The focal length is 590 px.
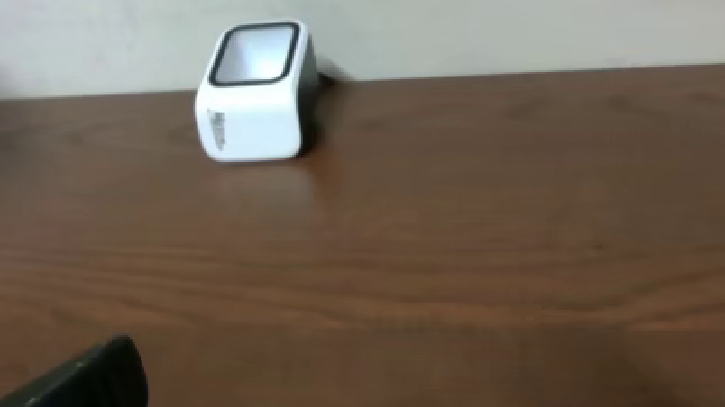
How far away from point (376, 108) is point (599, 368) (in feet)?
1.118

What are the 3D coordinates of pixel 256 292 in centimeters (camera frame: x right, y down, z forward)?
(-6.4, 5.5, 37.5)

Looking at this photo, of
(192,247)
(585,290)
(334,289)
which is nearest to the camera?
(585,290)

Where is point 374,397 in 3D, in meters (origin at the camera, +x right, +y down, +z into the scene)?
(0.007, 0.095, 0.295)

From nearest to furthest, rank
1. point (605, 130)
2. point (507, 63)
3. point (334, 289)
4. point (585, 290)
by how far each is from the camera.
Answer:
point (585, 290), point (334, 289), point (605, 130), point (507, 63)

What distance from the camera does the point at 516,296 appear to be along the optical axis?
1.088 feet

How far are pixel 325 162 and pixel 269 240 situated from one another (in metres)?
0.101

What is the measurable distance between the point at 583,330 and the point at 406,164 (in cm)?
20.9

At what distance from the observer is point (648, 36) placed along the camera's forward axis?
0.522m

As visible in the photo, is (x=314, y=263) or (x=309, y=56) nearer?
(x=314, y=263)

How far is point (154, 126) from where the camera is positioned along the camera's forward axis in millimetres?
605

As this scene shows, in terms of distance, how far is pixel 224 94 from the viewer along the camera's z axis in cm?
48.4

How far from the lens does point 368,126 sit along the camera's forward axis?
0.532 metres

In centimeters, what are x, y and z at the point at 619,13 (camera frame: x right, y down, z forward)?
(24.1, -17.8, 51.6)

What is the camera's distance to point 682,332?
289 millimetres

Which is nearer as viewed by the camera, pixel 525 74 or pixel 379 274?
pixel 379 274

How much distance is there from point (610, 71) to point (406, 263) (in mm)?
327

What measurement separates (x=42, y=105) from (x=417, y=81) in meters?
0.434

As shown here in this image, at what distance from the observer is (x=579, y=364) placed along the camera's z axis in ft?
0.941

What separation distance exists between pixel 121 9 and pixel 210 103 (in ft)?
0.746

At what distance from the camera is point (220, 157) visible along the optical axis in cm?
51.0

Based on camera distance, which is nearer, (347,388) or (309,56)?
(347,388)

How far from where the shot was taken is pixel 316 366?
0.318 m
